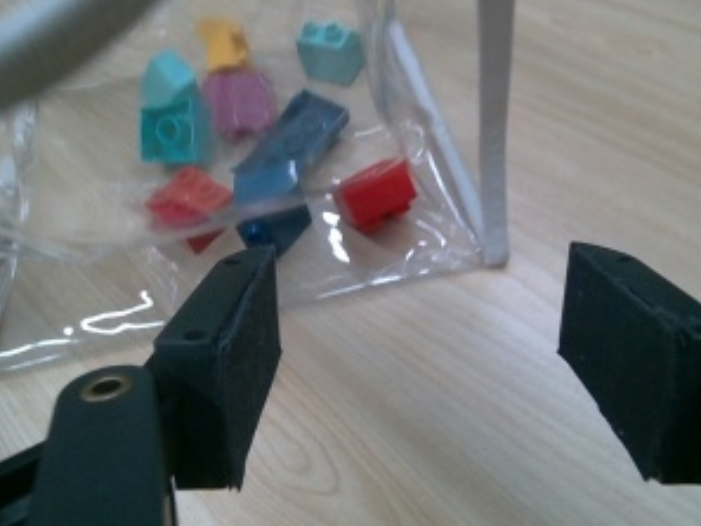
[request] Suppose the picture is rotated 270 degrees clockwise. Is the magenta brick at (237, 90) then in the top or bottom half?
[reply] bottom
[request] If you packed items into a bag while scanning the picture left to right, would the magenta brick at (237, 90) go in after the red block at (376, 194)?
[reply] no
